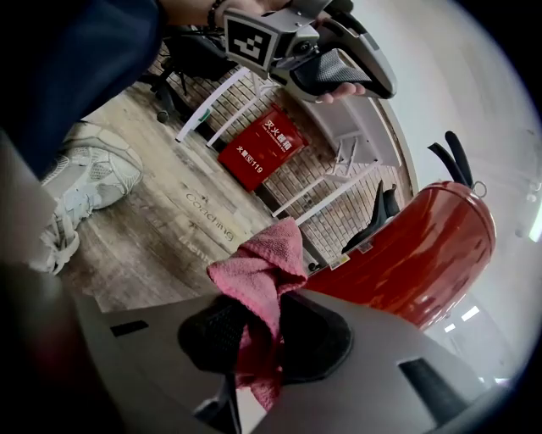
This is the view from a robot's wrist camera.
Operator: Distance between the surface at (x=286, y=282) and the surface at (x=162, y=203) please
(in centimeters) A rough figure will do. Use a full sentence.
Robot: The segment joining the surface at (x=286, y=282) and the surface at (x=162, y=203) has a length of 32 cm.
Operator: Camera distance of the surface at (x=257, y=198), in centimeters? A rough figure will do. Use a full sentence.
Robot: In this image, the depth of the surface at (x=257, y=198) is roughly 99 cm.
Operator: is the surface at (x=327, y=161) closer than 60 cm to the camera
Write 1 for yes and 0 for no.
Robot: 0
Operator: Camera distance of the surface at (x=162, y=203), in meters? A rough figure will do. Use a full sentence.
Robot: From the lens, the surface at (x=162, y=203) is about 0.25 m away.
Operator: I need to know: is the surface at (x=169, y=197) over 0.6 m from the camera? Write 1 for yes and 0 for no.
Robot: 0
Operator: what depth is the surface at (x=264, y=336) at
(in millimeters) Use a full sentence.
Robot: The surface at (x=264, y=336) sits 83 mm from the camera.
